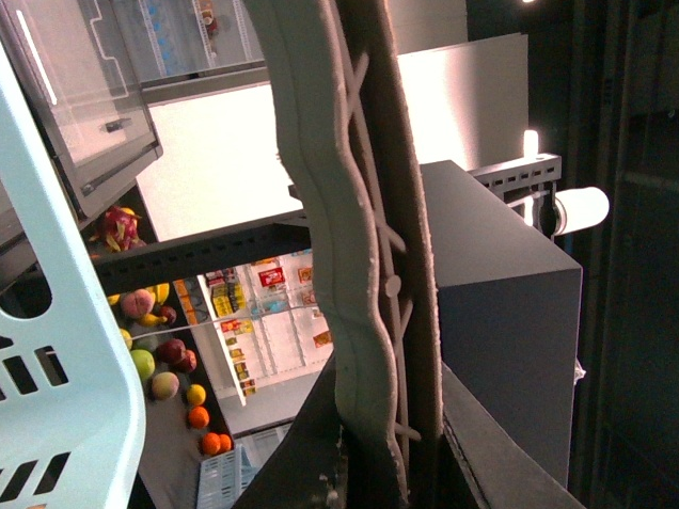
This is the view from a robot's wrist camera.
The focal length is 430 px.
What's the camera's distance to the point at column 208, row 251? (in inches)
around 25.4 in
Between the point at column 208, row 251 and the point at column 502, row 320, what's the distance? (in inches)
around 18.5 in
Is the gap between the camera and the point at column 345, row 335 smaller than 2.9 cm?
nope
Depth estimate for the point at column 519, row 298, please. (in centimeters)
around 29.3 cm
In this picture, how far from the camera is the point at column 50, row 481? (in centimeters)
around 20.4 cm
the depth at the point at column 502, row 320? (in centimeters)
around 30.0 cm
